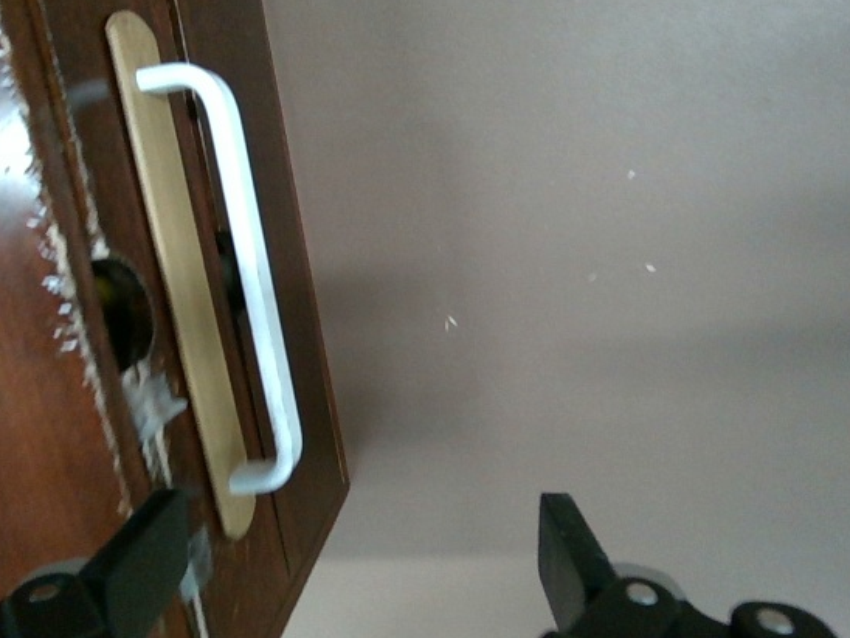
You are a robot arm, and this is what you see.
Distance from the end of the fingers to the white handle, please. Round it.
~0.09 metres.
